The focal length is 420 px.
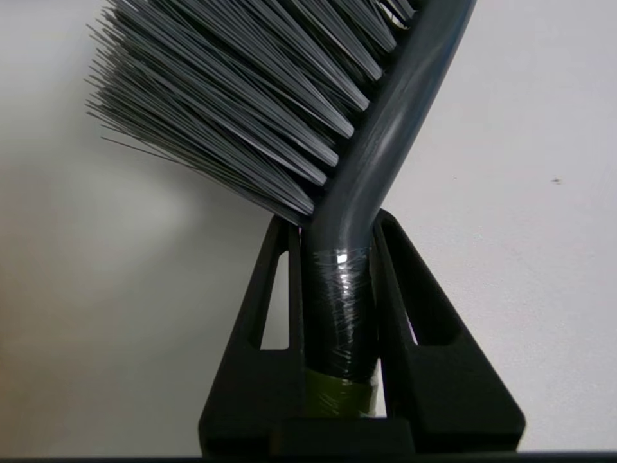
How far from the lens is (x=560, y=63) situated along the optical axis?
0.203 m

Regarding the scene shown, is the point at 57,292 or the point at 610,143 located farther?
the point at 610,143

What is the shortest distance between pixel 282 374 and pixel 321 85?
72mm

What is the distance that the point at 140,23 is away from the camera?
0.103m

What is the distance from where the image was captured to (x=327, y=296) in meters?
0.101

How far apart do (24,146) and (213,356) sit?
0.108 m

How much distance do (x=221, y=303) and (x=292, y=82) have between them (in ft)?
0.297

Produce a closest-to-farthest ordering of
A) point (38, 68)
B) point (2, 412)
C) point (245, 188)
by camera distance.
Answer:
point (245, 188) < point (2, 412) < point (38, 68)

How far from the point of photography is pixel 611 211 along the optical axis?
7.59 inches

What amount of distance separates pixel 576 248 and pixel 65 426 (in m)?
0.220

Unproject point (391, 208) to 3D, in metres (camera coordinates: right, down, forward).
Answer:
(0.035, -0.010, 0.175)

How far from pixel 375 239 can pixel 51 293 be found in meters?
0.122

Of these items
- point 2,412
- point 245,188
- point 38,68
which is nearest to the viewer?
point 245,188

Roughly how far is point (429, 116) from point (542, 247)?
0.077 m

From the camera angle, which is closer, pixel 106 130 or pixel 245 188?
pixel 245 188

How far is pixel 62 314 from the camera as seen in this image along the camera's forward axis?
0.150 metres

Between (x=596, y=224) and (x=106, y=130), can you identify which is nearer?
(x=106, y=130)

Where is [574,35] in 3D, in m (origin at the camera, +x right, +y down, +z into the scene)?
(0.133, -0.098, 0.208)

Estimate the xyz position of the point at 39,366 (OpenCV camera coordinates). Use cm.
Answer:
(-9.6, 4.8, 14.6)

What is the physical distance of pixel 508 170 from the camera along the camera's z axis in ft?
0.615

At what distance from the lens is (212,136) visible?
107 mm

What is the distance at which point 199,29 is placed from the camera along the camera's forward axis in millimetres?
105

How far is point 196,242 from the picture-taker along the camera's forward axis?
163 mm
